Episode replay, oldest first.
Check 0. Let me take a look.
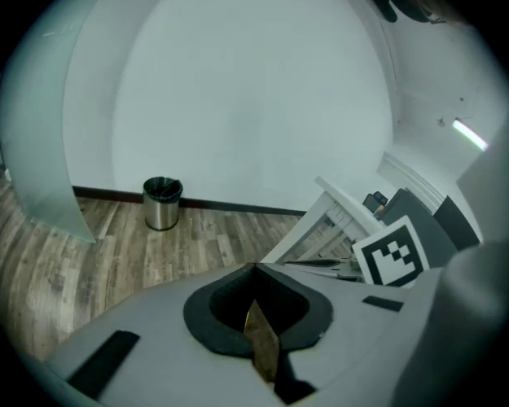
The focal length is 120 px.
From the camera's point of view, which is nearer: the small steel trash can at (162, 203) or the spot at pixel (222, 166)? The small steel trash can at (162, 203).
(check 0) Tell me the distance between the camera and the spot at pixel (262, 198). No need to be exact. 1343 mm.
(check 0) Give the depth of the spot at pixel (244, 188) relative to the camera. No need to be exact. 1156 mm.
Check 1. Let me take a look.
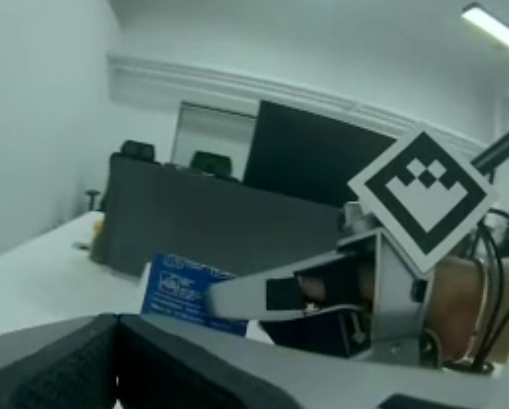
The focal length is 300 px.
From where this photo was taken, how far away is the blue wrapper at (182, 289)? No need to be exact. 217 mm.
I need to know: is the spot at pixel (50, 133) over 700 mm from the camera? Yes.
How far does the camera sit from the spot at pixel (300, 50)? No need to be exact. 3482 mm.
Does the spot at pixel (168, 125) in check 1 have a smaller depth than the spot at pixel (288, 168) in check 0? No.
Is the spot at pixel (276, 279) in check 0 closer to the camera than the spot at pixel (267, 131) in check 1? Yes.
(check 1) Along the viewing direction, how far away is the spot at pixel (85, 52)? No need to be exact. 2099 mm.
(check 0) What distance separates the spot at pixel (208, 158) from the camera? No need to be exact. 835 mm.
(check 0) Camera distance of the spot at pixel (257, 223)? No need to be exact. 1305 mm.
